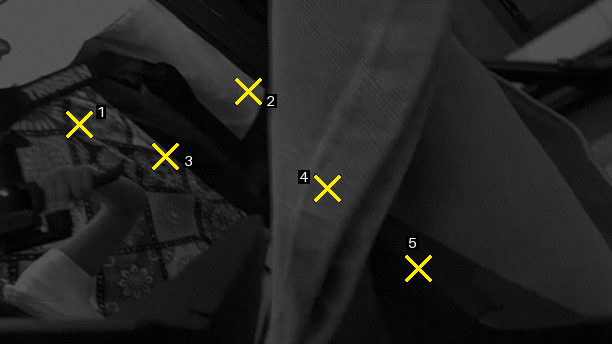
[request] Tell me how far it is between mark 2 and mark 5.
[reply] 279.3 centimeters
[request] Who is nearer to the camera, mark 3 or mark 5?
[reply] Mark 5
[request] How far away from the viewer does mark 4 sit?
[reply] 9.4 centimeters
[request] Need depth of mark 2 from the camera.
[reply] 278.0 centimeters
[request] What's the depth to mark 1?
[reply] 180.6 centimeters
